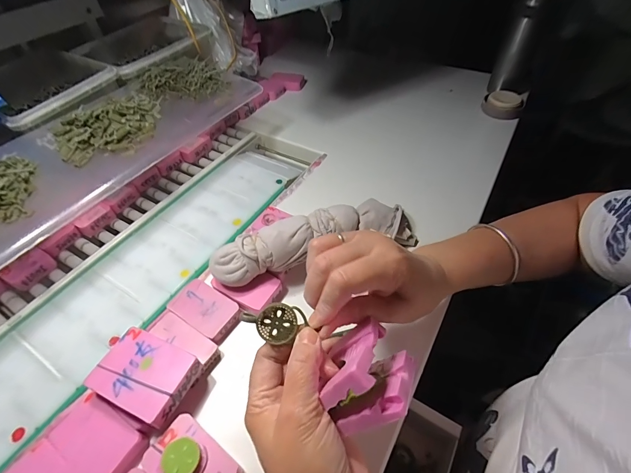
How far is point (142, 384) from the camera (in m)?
0.272
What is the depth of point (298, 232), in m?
0.346
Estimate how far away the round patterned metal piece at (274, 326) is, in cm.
23.1
